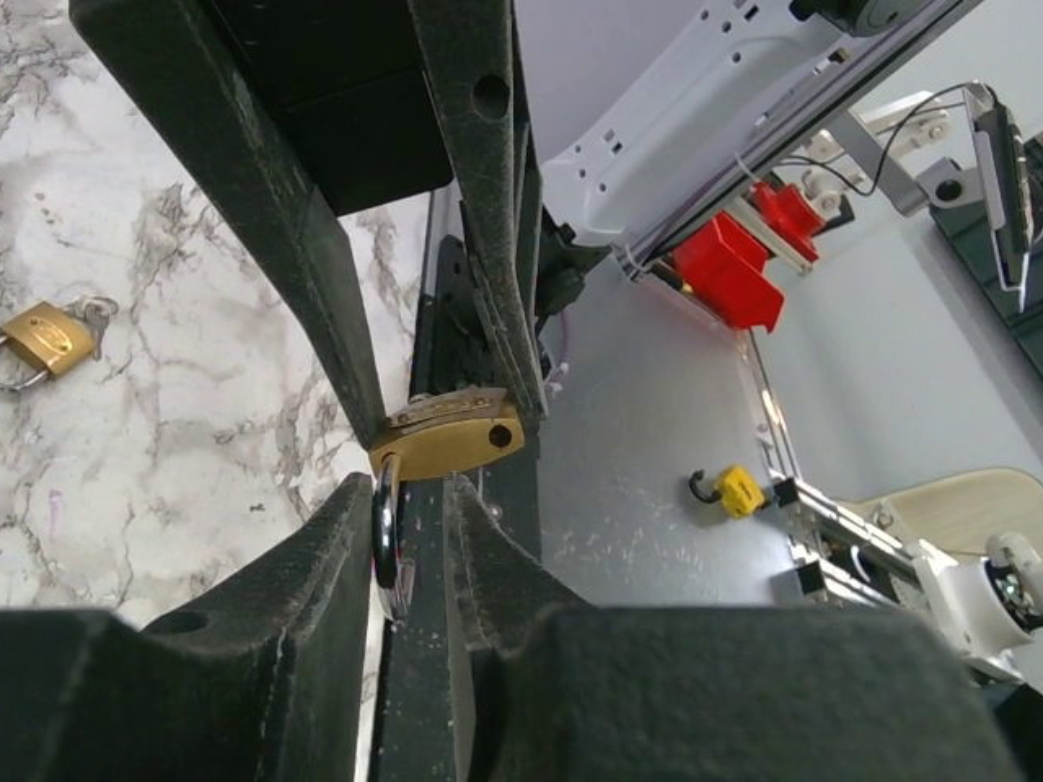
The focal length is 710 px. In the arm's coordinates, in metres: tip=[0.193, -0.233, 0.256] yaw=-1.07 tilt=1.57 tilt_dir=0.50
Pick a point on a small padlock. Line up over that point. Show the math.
Small padlock: pixel (44, 334)
Going straight down, the gripper lands at: (100, 743)
Offset right in the picture ≈ -0.087 m
Offset up in the picture ≈ 0.182 m
Picture right, in the arm's axes = (cos(yaw), sin(yaw)) = (cos(-1.07), sin(-1.07)) = (0.480, -0.877)
Picture up, in the arm's axes = (-sin(yaw), cos(yaw)) = (0.877, 0.480)
Move = offset right × picture right + offset up × picture up = -0.087 × (0.480, -0.877) + 0.182 × (0.877, 0.480) = (0.118, 0.164) m
Goal = tip + move = (0.193, -0.233) + (0.118, 0.164) = (0.311, -0.069) m
Length of the move = √(0.118² + 0.164²) = 0.202 m
Already lined up (within 0.02 m)? 0.202 ≥ 0.02, so no
